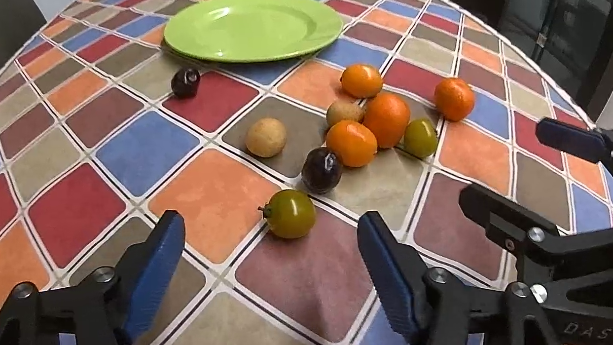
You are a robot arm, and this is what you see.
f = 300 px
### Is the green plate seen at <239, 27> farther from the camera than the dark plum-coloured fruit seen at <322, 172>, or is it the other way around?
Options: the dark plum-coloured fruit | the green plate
the green plate

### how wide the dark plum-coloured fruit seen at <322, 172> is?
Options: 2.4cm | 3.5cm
2.4cm

